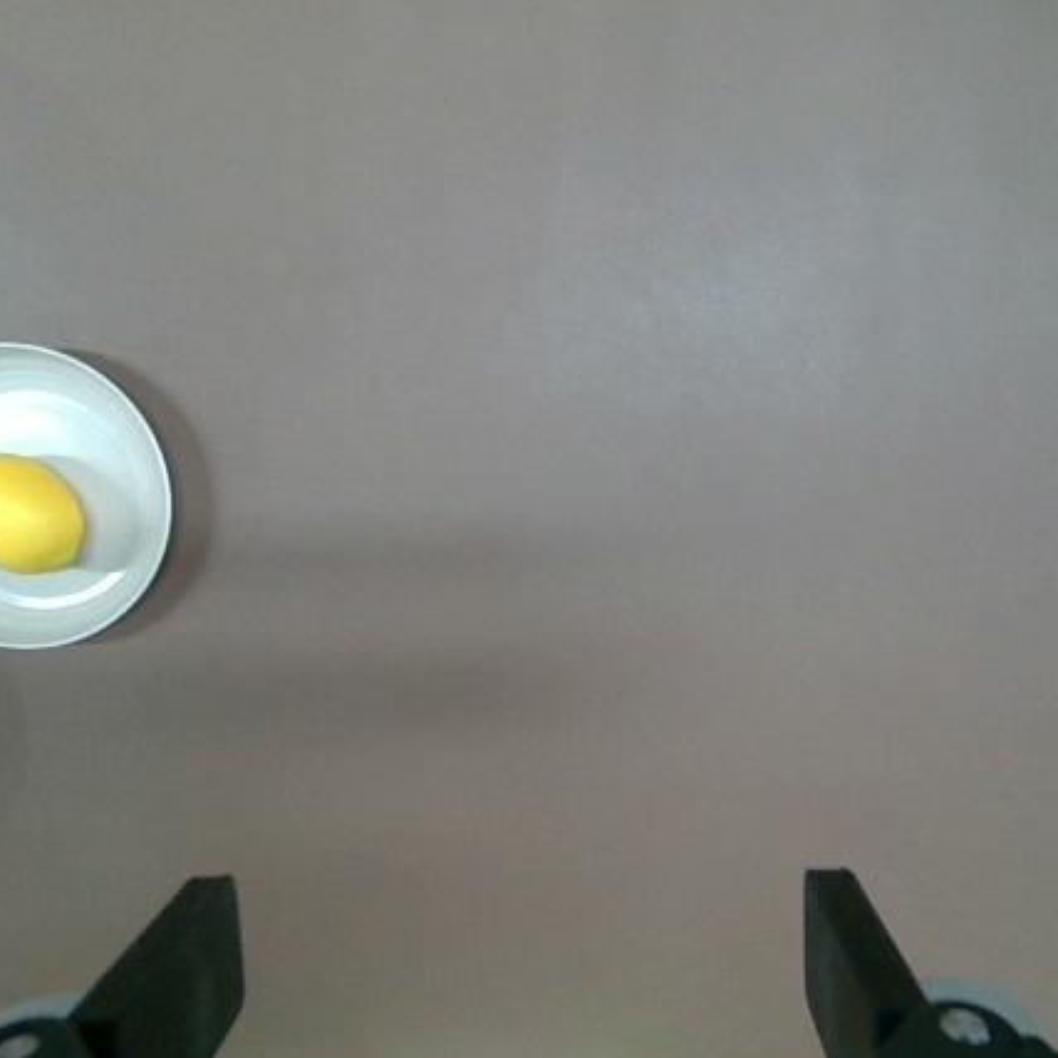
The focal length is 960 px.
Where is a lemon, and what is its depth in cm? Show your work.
Location: (13, 509)
Opposite edges: (16, 454), (16, 571)
Span in the image = 571 - 454 = 117 px
True span ≈ 7.3 cm
Depth = focal length × true span / span in the image = 960 × 7.3 / 117 = 59.9 cm
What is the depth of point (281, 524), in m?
0.647
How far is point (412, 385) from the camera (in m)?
0.636
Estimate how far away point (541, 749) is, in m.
0.671
